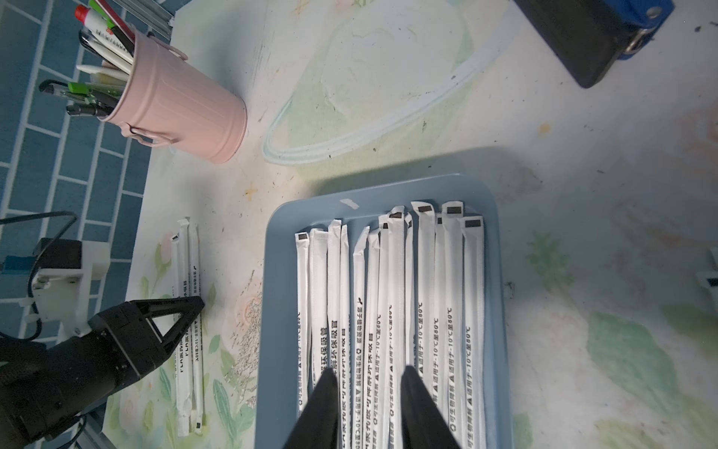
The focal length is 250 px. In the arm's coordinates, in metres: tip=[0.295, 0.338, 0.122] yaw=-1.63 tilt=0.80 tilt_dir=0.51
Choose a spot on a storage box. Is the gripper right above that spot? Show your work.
Storage box: at (278, 295)
Spot straight below the gripper: (430, 331)
Gap right in the picture ≈ -0.131 m
Gap up in the picture ≈ 0.021 m
Picture right, in the arm's axes = (cos(yaw), sin(yaw)) = (cos(-1.63), sin(-1.63)) = (-0.059, -0.998)
Picture up, in the arm's axes = (-sin(yaw), cos(yaw)) = (0.998, -0.059)
Move = gap right × picture right + gap up × picture up = -0.131 × (-0.059, -0.998) + 0.021 × (0.998, -0.059) = (0.029, 0.129) m
Target = tip + move = (0.295, 0.338) + (0.029, 0.129) = (0.324, 0.467) m
Length of the move = √(0.029² + 0.129²) = 0.132 m
Lined up (within 0.02 m)? 0.132 ≥ 0.02, so no
